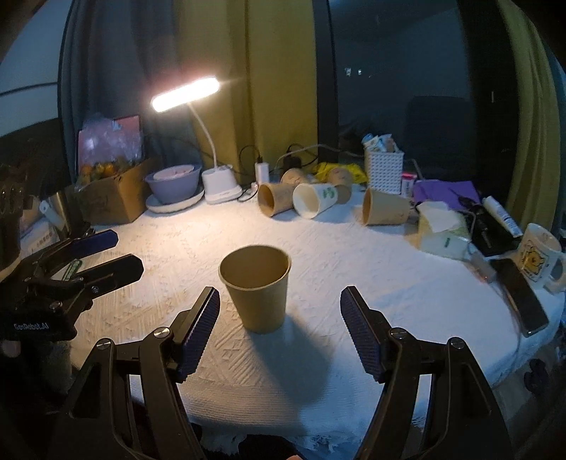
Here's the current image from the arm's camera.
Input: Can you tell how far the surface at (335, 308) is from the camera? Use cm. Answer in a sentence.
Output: The depth of the surface at (335, 308) is 24.6 centimeters.
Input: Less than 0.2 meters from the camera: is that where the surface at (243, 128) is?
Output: No
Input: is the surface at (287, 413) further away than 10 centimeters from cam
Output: Yes
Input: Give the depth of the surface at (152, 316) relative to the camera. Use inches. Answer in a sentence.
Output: Looking through the camera, the surface at (152, 316) is about 9.4 inches away.
